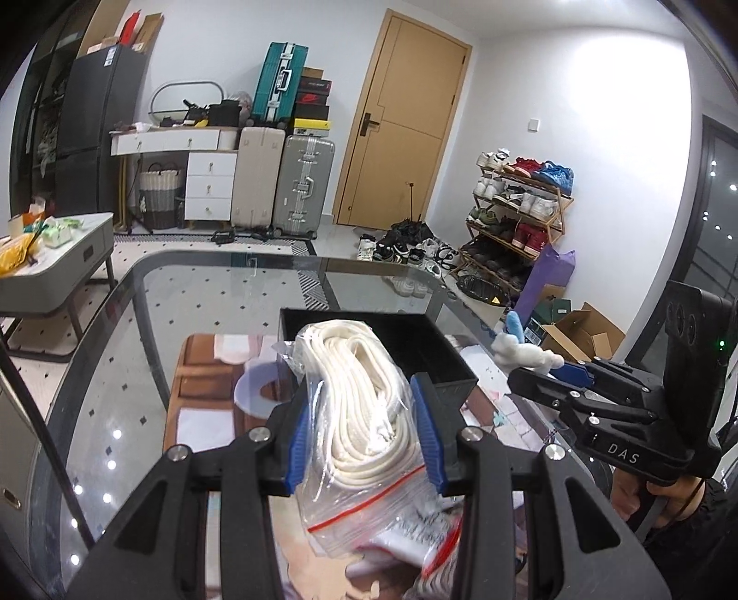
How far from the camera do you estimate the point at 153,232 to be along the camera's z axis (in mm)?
1550

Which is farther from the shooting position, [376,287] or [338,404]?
[376,287]

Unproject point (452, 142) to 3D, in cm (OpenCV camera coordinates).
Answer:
(82.4, -160.4, 234.2)

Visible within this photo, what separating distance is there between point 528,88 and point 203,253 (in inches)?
94.66

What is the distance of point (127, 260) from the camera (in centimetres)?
118.7

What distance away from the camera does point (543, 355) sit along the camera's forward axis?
163 mm

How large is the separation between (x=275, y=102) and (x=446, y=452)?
2.02m

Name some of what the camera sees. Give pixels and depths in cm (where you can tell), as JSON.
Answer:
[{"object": "printed mat", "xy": [203, 369], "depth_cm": 26.7}, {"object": "black open bin", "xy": [415, 339], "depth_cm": 34.9}, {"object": "plush toy", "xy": [521, 346], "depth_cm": 16.5}, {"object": "low grey table", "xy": [56, 263]}, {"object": "room stand suitcases", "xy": [302, 185], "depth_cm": 175.8}, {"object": "shoe rack", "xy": [521, 217], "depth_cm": 151.2}]

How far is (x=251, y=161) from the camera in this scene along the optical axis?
1568 mm

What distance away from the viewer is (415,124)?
2.18m

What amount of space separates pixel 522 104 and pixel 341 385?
96.28 inches

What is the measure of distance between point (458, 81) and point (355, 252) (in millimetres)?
2026

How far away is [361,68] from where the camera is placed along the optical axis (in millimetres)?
1746

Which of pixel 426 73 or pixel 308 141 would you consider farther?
pixel 426 73

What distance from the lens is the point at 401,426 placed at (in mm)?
107

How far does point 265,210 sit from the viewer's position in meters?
1.79

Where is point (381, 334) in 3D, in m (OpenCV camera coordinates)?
(0.016, 0.032, 0.333)
